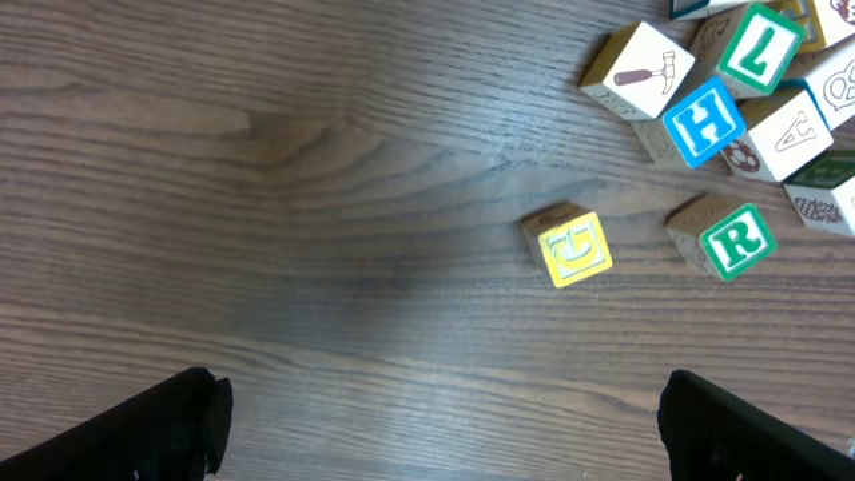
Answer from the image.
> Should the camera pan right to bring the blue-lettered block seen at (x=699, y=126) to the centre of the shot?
yes
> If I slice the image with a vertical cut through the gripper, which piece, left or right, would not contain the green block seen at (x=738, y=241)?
left
